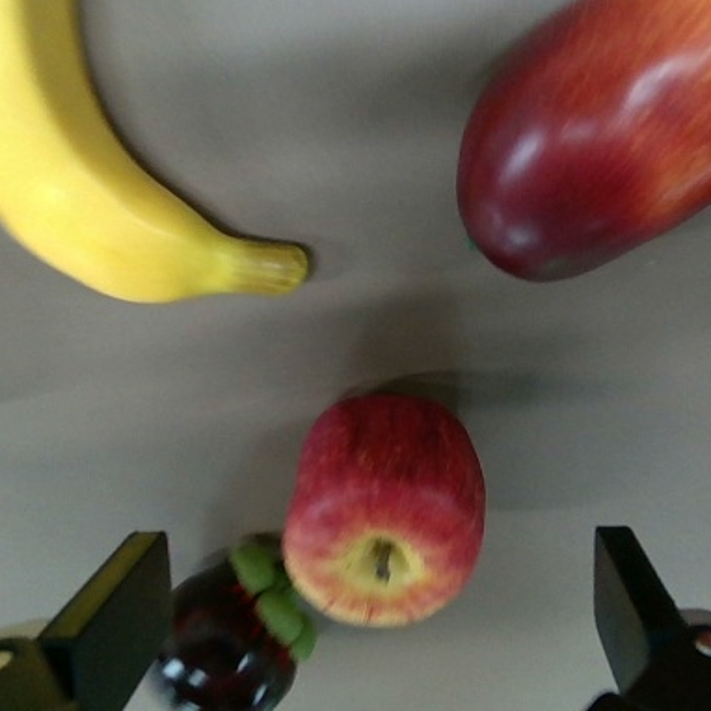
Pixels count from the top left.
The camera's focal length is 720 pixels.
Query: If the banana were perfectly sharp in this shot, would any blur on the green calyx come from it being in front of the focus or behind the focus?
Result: Behind the focus
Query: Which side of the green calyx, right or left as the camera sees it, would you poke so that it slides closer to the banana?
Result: Right
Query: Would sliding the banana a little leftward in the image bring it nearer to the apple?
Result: No
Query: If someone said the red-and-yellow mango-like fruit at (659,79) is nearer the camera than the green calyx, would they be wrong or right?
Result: Right
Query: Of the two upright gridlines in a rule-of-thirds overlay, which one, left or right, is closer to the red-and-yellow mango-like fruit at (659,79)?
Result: Right
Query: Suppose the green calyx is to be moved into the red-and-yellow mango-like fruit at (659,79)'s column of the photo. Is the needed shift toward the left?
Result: No
